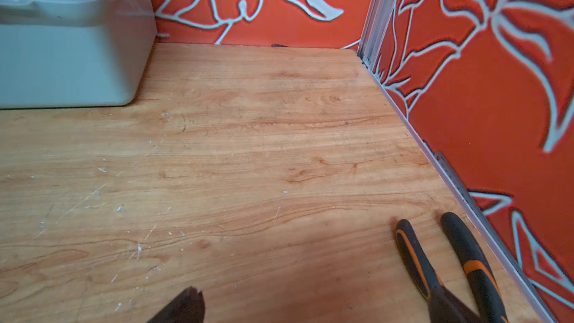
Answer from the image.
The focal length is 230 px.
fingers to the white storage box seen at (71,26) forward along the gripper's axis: 162mm
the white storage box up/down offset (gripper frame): 98mm up
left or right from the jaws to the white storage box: left
